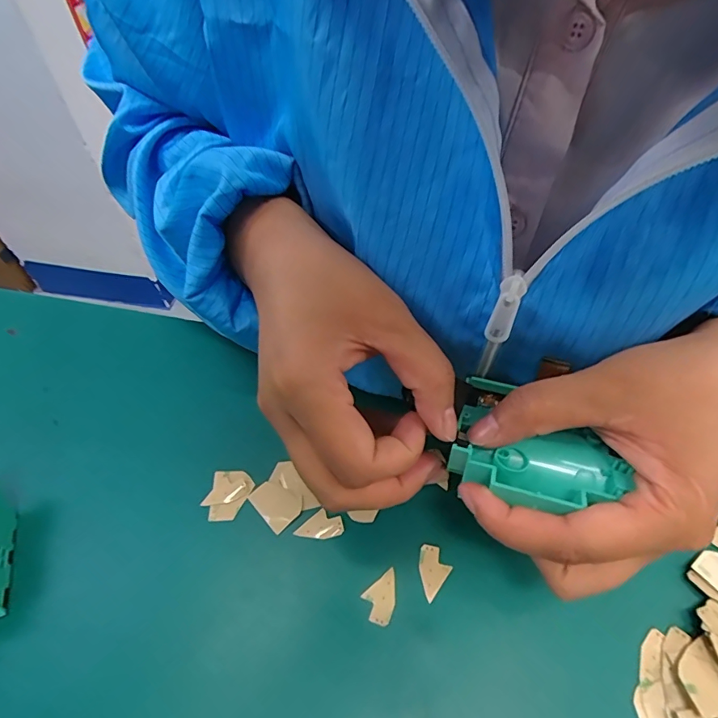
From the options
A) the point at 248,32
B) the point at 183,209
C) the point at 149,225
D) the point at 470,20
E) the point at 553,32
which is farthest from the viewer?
the point at 149,225

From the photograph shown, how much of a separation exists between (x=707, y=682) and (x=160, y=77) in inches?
16.11

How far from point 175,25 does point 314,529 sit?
27.7 centimetres

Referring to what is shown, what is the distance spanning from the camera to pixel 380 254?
0.204 meters

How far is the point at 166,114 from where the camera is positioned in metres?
0.287

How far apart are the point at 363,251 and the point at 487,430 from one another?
97 millimetres

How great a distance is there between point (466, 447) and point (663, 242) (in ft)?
0.370

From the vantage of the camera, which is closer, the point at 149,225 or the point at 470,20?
the point at 470,20

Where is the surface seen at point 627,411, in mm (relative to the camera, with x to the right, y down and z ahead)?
(106, 21, 180)

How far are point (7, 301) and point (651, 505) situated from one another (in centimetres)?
43.6

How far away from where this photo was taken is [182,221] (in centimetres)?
24.6

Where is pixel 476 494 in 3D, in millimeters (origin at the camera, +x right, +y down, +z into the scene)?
(49, 56, 187)

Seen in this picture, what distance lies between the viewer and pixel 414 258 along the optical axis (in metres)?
0.204

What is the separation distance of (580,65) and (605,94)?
0.016 meters

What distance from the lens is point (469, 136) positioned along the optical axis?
0.179m

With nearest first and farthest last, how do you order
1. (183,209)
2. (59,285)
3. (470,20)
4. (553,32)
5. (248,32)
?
(470,20) < (553,32) < (248,32) < (183,209) < (59,285)

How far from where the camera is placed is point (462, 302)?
8.17 inches

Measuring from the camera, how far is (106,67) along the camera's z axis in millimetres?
321

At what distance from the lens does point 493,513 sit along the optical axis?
0.180 m

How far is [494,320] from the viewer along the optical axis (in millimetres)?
201

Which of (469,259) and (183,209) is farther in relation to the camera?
(183,209)

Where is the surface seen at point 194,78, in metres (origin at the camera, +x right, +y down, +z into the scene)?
(-0.089, -0.152, 0.247)

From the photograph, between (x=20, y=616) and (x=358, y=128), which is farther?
(x=20, y=616)
